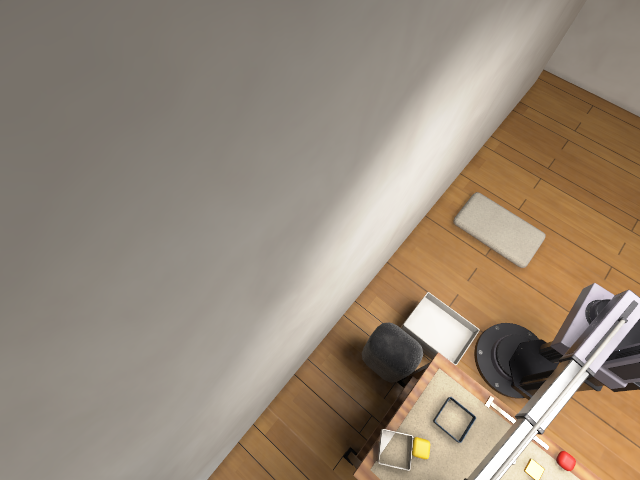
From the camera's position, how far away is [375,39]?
0.69m

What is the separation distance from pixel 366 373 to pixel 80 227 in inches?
93.80

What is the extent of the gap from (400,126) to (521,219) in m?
2.25

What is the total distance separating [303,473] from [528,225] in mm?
2340

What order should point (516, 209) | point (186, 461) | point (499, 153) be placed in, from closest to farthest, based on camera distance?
point (186, 461) < point (516, 209) < point (499, 153)

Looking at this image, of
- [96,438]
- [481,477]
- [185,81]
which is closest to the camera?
[185,81]

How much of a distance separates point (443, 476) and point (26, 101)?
181.3cm

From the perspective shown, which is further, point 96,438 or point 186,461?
point 186,461

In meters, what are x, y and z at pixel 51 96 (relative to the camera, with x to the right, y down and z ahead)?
(-0.221, -0.118, 0.318)

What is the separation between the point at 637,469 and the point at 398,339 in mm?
1706

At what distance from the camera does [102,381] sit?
656mm

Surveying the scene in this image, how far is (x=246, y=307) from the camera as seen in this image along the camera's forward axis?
1.01m

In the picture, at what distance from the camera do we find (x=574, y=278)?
2829 millimetres

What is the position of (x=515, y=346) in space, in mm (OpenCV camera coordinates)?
(1260, 686, 2487)

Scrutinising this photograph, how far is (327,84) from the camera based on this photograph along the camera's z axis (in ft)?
2.15

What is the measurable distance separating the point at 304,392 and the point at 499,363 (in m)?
1.26

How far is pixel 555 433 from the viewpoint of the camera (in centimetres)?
239.8

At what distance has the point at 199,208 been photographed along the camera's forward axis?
57.7 centimetres

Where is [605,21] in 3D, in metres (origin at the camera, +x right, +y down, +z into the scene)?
(2.327, -1.781, 3.146)

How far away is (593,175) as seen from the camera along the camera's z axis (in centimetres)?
321.2

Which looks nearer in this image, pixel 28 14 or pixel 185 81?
pixel 28 14

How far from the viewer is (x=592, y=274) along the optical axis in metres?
2.84
